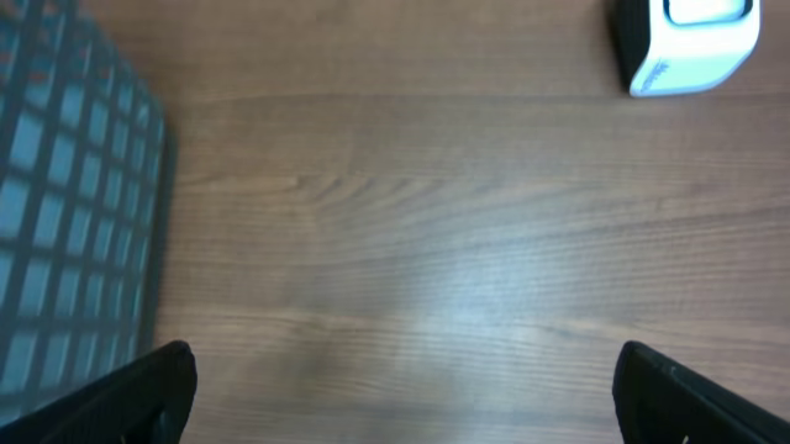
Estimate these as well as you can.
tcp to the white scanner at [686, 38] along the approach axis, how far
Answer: The white scanner at [686, 38]: 28.7cm.
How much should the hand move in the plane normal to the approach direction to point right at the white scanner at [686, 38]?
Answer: Move the gripper 23.6cm right and 6.5cm up.
